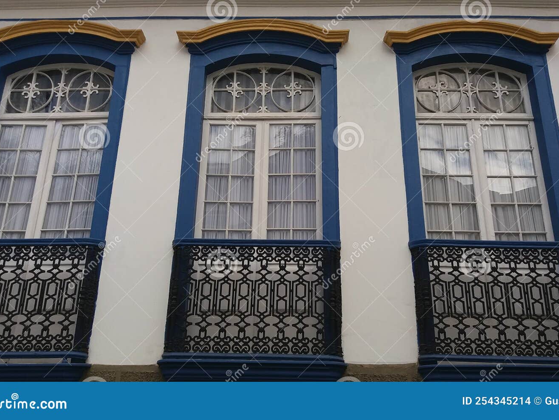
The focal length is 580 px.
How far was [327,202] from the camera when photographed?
6097 millimetres

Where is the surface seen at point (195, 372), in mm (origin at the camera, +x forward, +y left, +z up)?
(5352, 774, -1497)

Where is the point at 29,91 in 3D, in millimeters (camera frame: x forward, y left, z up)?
(7063, 3032, 1430)

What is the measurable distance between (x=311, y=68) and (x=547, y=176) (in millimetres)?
2951

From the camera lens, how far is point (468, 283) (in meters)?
5.49

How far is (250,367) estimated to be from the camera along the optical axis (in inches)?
210

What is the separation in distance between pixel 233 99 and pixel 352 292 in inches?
109

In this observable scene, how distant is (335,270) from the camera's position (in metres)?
5.66

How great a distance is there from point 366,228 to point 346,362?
4.49 feet

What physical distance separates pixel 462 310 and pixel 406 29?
346cm

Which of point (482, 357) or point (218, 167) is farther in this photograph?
point (218, 167)

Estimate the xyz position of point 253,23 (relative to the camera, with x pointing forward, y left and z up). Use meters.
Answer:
(6.94, 0.32, 2.23)

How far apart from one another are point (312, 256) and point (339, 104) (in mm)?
1921

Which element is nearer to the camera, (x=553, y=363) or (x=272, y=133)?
(x=553, y=363)

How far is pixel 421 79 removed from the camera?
7.00m

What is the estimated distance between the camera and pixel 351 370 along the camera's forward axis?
17.9 feet

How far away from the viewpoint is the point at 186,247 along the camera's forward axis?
225 inches

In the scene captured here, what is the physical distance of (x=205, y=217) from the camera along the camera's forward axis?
20.7 ft

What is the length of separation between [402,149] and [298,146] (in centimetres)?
117

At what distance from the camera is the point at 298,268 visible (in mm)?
5666
